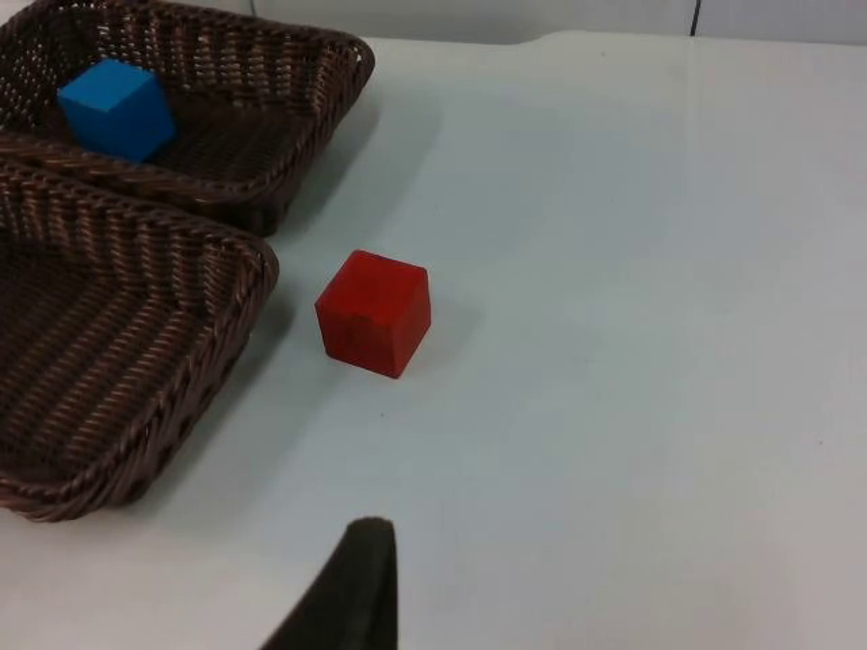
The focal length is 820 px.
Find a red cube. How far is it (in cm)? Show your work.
Pixel: (374, 305)
Opposite edges: (355, 365), (391, 258)
Apparent size = sqrt((391 - 355)**2 + (365 - 258)**2) = 113 px
True size ~ 6.7 cm
Depth = focal length * true size / apparent size = 820 * 6.7 / 113 = 48.6 cm
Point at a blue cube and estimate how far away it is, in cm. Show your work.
Pixel: (115, 107)
Opposite edges: (76, 134), (162, 91)
Apparent size = sqrt((162 - 76)**2 + (134 - 91)**2) = 96 px
True size ~ 6.8 cm
Depth = focal length * true size / apparent size = 820 * 6.8 / 96 = 58.1 cm
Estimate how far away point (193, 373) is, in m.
0.420
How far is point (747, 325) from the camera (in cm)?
50.3
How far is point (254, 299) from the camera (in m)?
0.451
